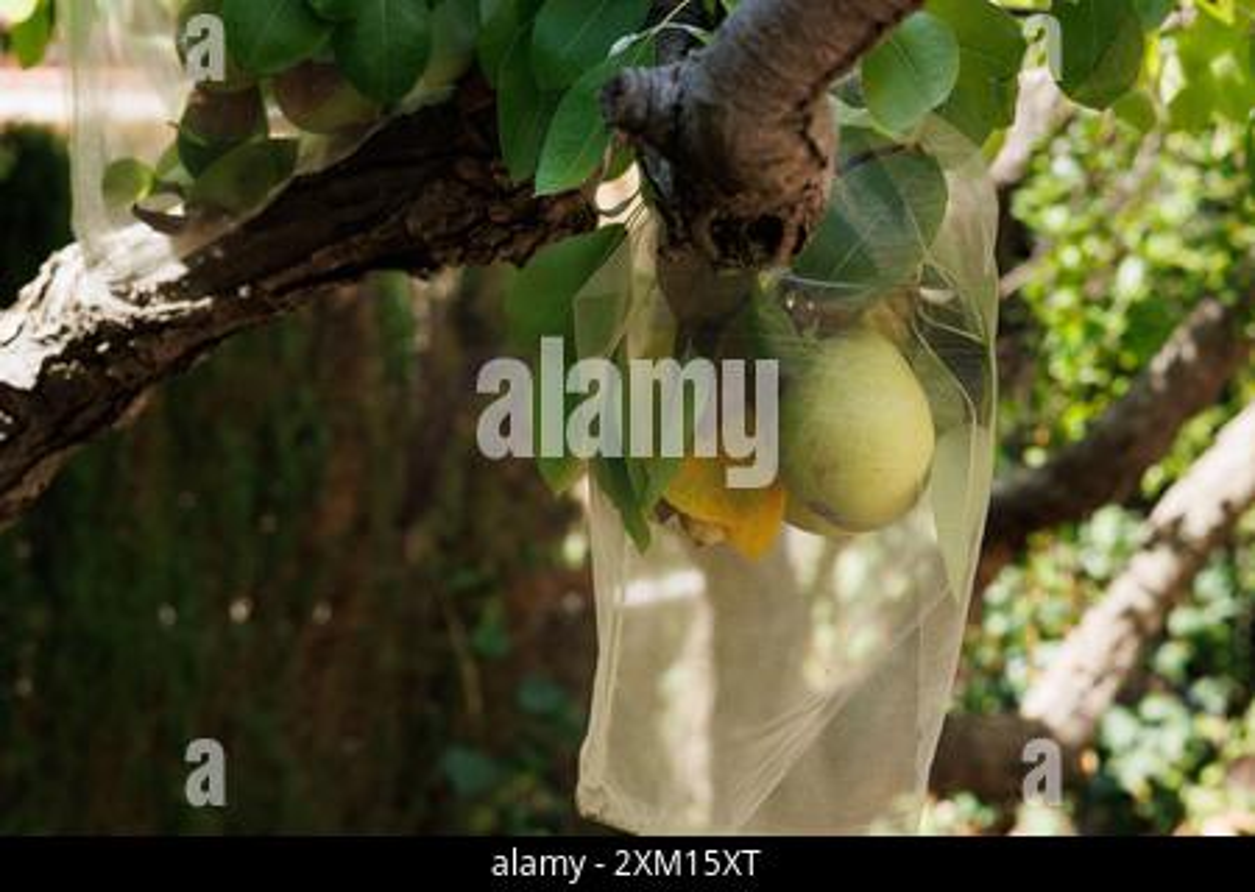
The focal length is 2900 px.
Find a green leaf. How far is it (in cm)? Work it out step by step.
Pixel: (877, 227)
Endpoints: (821, 294), (932, 160)
Size in pixels = sqrt((932 - 821)**2 + (294 - 160)**2) = 174 px
Real size ~ 6.8 cm
Distance = focal length * real size / size in pixels = 2900 * 6.8 / 174 = 113.3 cm
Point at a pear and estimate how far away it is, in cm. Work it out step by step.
Pixel: (854, 436)
Endpoints: (849, 531), (860, 330)
Size in pixels = sqrt((860 - 849)**2 + (531 - 330)**2) = 201 px
Real size ~ 7.7 cm
Distance = focal length * real size / size in pixels = 2900 * 7.7 / 201 = 111.1 cm
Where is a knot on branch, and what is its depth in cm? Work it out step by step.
Pixel: (726, 165)
Endpoints: (614, 79), (812, 229)
Size in pixels = sqrt((812 - 614)**2 + (229 - 79)**2) = 248 px
Real size ~ 8.9 cm
Distance = focal length * real size / size in pixels = 2900 * 8.9 / 248 = 104.1 cm
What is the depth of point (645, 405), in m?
1.141
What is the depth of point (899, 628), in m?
1.199
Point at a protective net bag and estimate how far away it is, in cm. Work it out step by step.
Pixel: (824, 547)
Endpoints: (706, 832), (935, 124)
Size in pixels = sqrt((935 - 706)**2 + (832 - 124)**2) = 744 px
Real size ~ 30.6 cm
Distance = focal length * real size / size in pixels = 2900 * 30.6 / 744 = 119.3 cm
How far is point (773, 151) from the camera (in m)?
1.021
